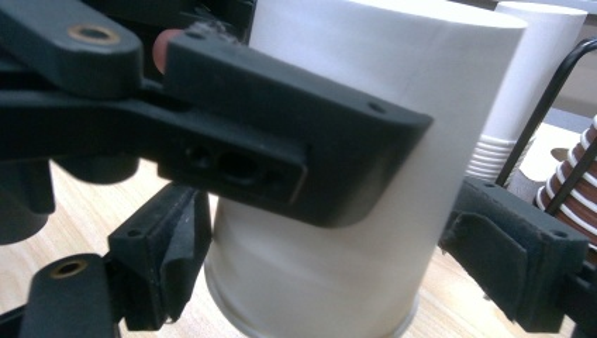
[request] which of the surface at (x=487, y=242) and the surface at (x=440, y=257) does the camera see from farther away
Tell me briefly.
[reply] My answer is the surface at (x=440, y=257).
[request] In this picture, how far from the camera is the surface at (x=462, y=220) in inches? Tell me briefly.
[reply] 3.2 inches or so.
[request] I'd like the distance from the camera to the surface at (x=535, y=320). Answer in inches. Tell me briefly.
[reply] It's roughly 2.6 inches from the lens.
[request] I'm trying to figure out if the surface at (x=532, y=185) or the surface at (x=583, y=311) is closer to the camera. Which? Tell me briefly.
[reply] The surface at (x=583, y=311) is nearer the lens.
